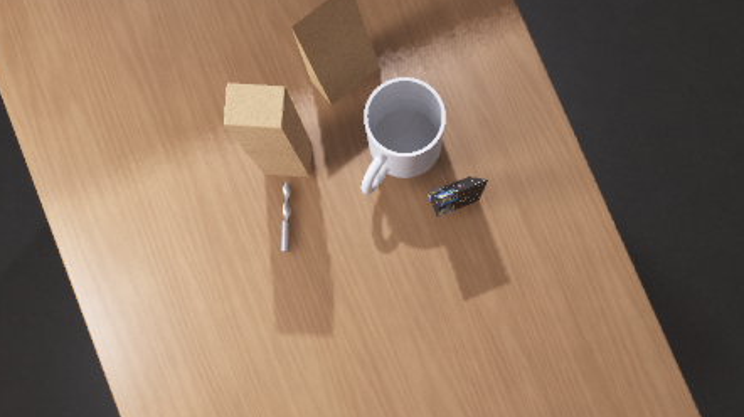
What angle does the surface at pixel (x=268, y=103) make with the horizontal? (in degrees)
0°
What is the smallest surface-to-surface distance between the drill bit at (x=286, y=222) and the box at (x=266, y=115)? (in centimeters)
0.8 centimetres
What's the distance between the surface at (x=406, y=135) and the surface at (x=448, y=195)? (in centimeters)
12.7 centimetres
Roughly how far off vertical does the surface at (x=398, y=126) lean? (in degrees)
90°
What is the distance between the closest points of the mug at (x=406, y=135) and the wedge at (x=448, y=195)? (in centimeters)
2.0 centimetres
